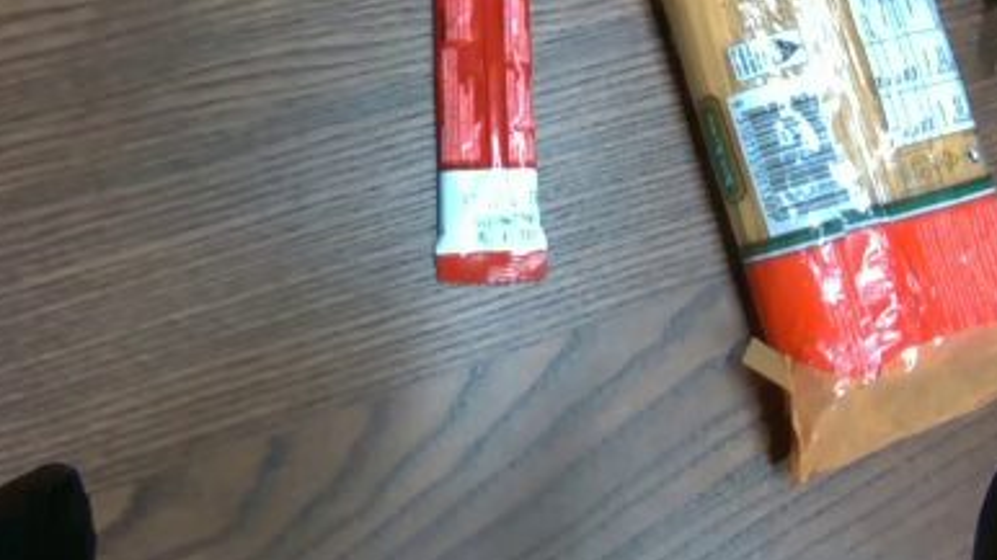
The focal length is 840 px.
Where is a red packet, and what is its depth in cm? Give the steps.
Position in the image: (494, 243)
Endpoints: (438, 36), (529, 33)
Apparent size = √((529 - 438)² + (36 - 33)²) = 91 px
True size ≈ 2.8 cm
Distance from the camera = focal length × true size / apparent size = 840 × 2.8 / 91 = 25.8 cm
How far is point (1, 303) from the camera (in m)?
0.234
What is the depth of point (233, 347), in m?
0.242
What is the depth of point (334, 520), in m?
0.241
